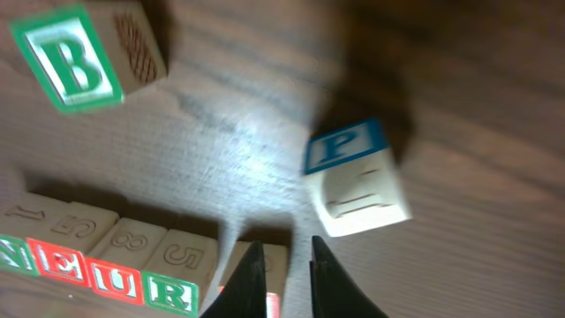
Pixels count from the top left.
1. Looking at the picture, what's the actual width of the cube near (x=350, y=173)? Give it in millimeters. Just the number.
29
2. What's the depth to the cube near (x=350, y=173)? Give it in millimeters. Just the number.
96
